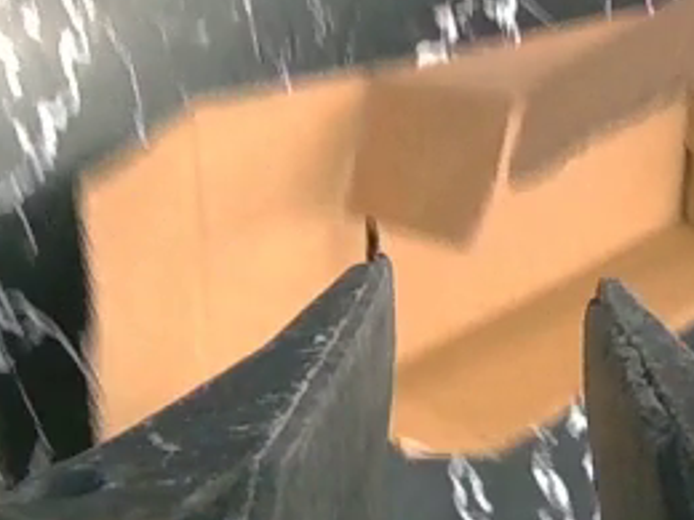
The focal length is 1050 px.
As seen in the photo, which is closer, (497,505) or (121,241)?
(121,241)

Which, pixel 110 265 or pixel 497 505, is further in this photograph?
pixel 497 505

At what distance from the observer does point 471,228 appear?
0.805 feet

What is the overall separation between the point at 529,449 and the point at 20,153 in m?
0.195

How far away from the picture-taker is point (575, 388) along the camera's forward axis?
1.006 feet

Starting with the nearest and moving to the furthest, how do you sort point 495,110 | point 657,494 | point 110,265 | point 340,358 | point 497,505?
point 657,494, point 340,358, point 110,265, point 495,110, point 497,505

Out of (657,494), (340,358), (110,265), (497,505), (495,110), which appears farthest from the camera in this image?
(497,505)

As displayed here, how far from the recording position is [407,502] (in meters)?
0.330

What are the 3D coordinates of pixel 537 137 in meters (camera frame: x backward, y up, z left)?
(-0.232, 0.028, -0.043)

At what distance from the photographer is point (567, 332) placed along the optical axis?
336 millimetres

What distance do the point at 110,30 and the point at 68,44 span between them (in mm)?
12

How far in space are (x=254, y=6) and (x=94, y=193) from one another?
0.112 meters

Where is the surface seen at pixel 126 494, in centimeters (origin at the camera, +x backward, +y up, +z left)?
(-7.3, -1.5, 1.4)

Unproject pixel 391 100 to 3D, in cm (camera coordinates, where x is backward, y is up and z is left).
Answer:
(-26.3, 4.0, -1.1)

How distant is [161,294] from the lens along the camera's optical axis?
0.234 meters

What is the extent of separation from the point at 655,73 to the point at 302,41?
13.3 centimetres

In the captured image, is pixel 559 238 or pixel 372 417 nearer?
pixel 372 417

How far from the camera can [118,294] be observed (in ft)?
0.715

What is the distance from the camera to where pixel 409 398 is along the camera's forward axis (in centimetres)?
29.8

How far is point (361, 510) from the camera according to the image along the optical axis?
0.113m

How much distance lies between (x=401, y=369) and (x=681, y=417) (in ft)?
0.750

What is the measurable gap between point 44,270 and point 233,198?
51 millimetres

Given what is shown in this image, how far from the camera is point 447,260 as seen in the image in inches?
12.94
